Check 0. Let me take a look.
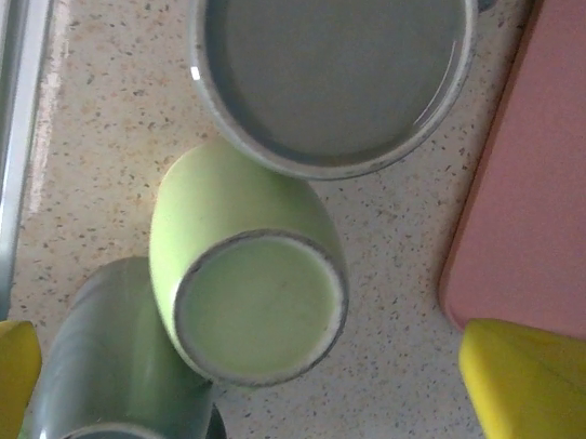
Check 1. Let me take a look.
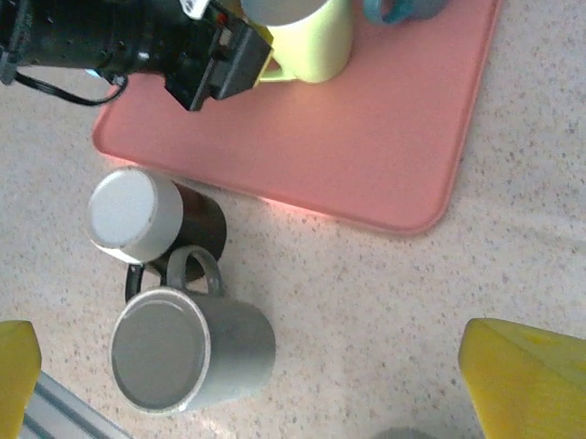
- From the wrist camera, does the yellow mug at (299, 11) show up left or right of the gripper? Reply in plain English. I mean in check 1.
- In the photo, the yellow mug at (299, 11) is found to the right of the gripper.
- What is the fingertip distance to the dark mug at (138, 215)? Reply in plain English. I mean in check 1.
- The straight-line distance between the gripper tips and the dark mug at (138, 215) is 23.3 centimetres.
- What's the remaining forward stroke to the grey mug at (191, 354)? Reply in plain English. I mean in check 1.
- Ignoring sideways offset, the grey mug at (191, 354) is ahead of the fingertips along the gripper's pointing direction by 11.1 centimetres.
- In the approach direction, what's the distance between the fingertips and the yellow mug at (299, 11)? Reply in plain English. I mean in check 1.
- The approach-axis offset between the TCP and the yellow mug at (299, 11) is 29.7 centimetres.
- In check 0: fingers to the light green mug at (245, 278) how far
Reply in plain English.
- The light green mug at (245, 278) is located 3.8 centimetres from the end effector's fingertips.
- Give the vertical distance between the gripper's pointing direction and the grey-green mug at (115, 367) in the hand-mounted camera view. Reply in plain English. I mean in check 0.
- The up/down move of the end effector in its own frame that lines it up with the grey-green mug at (115, 367) is 5.8 centimetres down.
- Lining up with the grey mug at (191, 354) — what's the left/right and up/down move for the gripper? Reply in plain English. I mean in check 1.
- You point straight at the grey mug at (191, 354) after moving 3.1 centimetres to the left and 12.9 centimetres down.
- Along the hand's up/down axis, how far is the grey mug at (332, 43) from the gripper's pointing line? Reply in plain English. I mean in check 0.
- On the wrist cam picture, the grey mug at (332, 43) is away from where the fingers aim, vertically, by 5.6 centimetres up.
